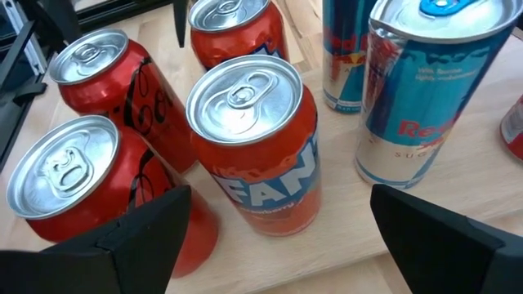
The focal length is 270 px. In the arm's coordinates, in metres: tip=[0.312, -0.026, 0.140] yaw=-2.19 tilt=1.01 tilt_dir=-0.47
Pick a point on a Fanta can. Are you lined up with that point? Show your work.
Fanta can: pixel (255, 140)
Where the gripper would land if lowered straight down: (305, 260)
Gap right in the image ≈ -0.009 m
Gap up in the image ≈ 0.018 m
Image right, in the arm's axes = (cos(yaw), sin(yaw)) = (cos(-2.19), sin(-2.19)) = (-0.580, -0.814)
Image up, in the arm's axes = (-sin(yaw), cos(yaw)) = (0.814, -0.580)
Move = gap right × image right + gap up × image up = -0.009 × (-0.580, -0.814) + 0.018 × (0.814, -0.580) = (0.020, -0.003) m
Goal = tip + move = (0.312, -0.026) + (0.020, -0.003) = (0.332, -0.029) m
Distance to move = √(0.020² + (-0.003)²) = 0.02022 m
Lined up (within 0.02 m)? 0.02022 ≥ 0.02, so no
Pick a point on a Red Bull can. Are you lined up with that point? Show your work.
Red Bull can: pixel (429, 90)
Where the gripper would land if lowered straight down: (305, 260)
Gap right in the image ≈ 0.068 m
Gap up in the image ≈ 0.040 m
Image right, in the arm's axes = (cos(yaw), sin(yaw)) = (cos(-2.19), sin(-2.19)) = (-0.580, -0.814)
Image up, in the arm's axes = (-sin(yaw), cos(yaw)) = (0.814, -0.580)
Move = gap right × image right + gap up × image up = 0.068 × (-0.580, -0.814) + 0.040 × (0.814, -0.580) = (-0.007, -0.079) m
Goal = tip + move = (0.312, -0.026) + (-0.007, -0.079) = (0.305, -0.105) m
Distance to move = √((-0.007)² + (-0.079)²) = 0.079 m
Lined up (within 0.02 m)? 0.079 ≥ 0.02, so no
